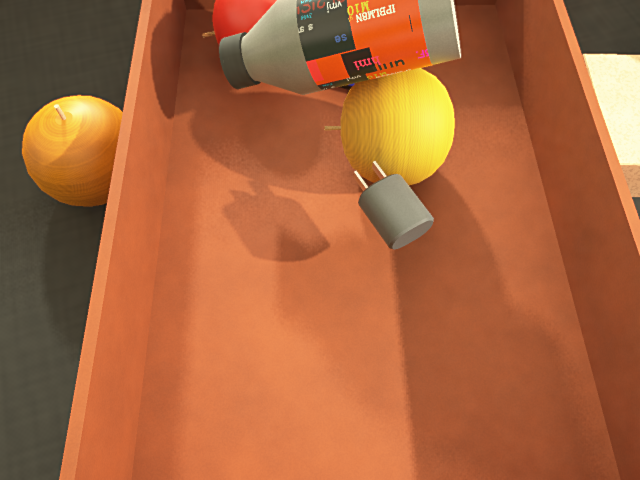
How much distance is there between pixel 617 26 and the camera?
1.437 ft

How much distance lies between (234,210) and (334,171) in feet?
0.234

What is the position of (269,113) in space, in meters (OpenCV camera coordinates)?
(-0.036, -0.090, 0.390)

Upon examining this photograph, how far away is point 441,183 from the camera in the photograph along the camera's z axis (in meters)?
0.363

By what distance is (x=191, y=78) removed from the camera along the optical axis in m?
0.405

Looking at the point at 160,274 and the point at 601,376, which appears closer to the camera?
the point at 601,376

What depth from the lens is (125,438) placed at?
27.1 centimetres

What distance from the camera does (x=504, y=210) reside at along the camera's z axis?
0.354m

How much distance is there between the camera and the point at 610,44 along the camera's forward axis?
42.9 cm

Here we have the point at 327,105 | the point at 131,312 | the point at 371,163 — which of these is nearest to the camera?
the point at 131,312

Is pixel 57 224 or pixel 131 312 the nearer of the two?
pixel 131 312

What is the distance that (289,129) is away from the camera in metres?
0.383

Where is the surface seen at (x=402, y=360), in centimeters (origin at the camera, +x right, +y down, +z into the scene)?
(4.6, 6.7, 30.8)

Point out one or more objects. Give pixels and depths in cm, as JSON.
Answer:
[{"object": "plug", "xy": [393, 209], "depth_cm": 29.1}]

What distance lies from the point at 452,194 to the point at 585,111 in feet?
0.300

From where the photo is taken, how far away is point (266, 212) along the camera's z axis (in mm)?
352

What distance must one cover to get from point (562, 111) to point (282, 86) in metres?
0.170

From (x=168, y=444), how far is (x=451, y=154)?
0.825 feet
